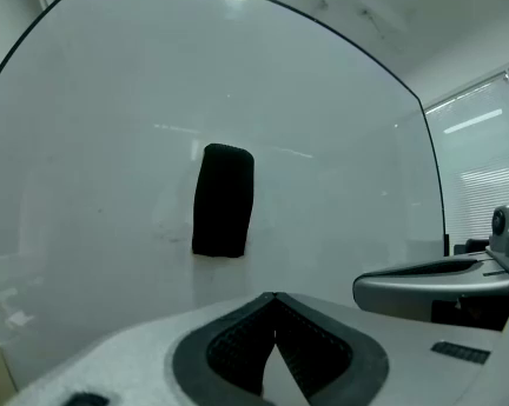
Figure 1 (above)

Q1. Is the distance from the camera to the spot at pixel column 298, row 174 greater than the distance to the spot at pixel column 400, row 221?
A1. No

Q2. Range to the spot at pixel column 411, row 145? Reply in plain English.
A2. It's 376 millimeters away.

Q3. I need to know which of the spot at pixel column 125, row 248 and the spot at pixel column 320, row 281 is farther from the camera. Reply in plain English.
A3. That would be the spot at pixel column 320, row 281.

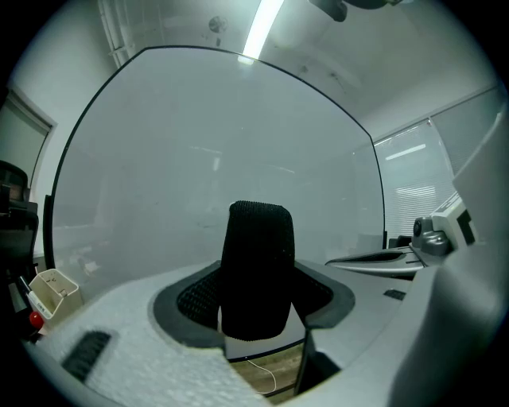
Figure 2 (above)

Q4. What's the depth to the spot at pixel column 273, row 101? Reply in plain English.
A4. Roughly 246 millimeters.

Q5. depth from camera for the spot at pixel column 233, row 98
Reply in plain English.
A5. The depth is 210 millimeters.

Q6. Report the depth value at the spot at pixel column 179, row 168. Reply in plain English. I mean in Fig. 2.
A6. Approximately 167 millimeters.

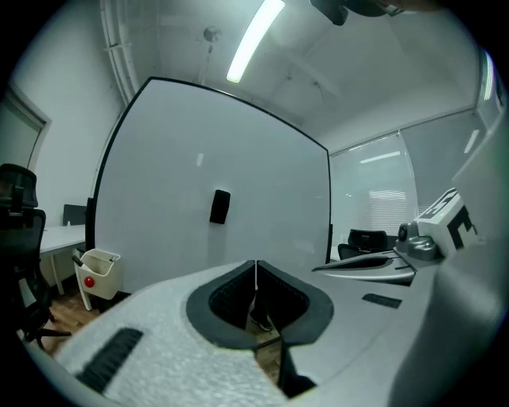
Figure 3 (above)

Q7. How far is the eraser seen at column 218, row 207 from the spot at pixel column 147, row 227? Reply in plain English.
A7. Somewhere around 239 millimeters.

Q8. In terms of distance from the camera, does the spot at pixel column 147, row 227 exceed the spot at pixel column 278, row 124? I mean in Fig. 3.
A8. No

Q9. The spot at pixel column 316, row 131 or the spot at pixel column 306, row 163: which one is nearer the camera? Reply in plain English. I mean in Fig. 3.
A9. Pretty sure it's the spot at pixel column 306, row 163.

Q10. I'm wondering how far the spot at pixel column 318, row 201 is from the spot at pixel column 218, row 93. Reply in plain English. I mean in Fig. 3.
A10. Just about 759 millimeters.

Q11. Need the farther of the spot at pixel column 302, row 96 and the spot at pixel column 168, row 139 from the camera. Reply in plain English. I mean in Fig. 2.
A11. The farther one is the spot at pixel column 302, row 96.

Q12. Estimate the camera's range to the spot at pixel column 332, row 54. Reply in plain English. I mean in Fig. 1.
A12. 309 millimeters from the camera.

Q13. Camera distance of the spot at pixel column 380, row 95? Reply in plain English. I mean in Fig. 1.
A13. Approximately 351 millimeters.

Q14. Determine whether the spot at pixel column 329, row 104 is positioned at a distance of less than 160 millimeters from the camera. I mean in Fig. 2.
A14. No

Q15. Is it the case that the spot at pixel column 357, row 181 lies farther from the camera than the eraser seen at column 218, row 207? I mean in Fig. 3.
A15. Yes

